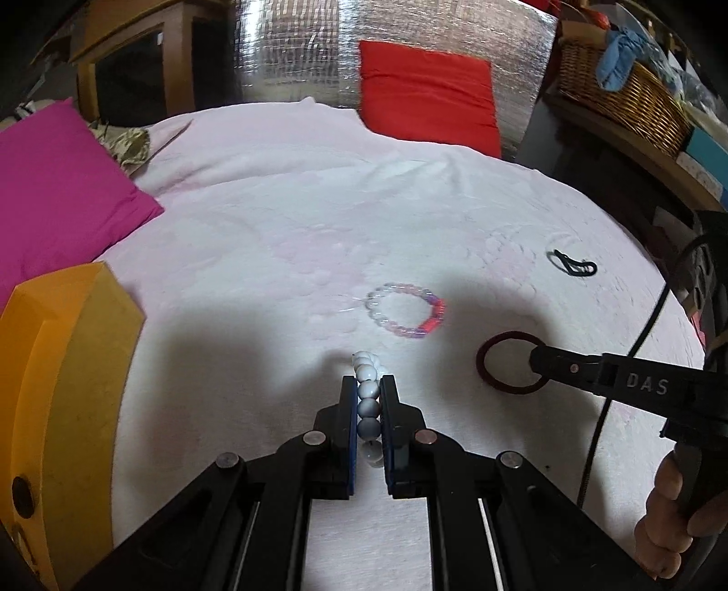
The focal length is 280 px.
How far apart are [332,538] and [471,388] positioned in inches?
4.90

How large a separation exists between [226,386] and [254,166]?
34.8 centimetres

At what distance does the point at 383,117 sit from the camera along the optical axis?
55.6cm

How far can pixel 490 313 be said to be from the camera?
0.689ft

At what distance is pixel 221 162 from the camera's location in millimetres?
352

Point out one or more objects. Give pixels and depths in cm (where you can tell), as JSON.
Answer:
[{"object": "pink beaded bracelet", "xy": [406, 309]}, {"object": "white bead bracelet", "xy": [366, 381]}, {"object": "pale pink blanket", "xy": [282, 218], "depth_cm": 26.9}]

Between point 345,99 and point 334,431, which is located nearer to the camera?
point 334,431

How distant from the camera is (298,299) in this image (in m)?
0.201

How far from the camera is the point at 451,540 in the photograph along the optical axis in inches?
1.49

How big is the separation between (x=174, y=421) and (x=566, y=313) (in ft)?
1.071

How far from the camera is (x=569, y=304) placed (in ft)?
0.736

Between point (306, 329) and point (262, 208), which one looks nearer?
point (306, 329)

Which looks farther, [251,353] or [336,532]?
[251,353]

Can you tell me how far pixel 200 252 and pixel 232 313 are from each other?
9.2cm

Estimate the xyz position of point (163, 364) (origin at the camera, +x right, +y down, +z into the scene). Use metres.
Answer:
(-0.137, 0.036, 0.153)

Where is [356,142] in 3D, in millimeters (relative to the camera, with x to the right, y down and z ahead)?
(-11, -288, 413)

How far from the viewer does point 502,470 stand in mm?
57

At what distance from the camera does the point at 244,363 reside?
0.164 m
